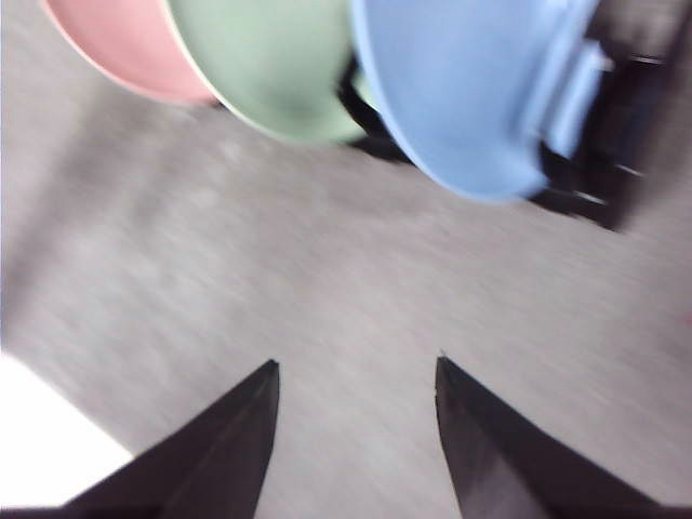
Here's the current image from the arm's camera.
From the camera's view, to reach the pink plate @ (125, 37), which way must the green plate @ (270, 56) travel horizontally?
left
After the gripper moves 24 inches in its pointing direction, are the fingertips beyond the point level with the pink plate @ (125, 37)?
yep
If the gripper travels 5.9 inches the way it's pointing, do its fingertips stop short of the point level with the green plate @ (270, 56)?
yep
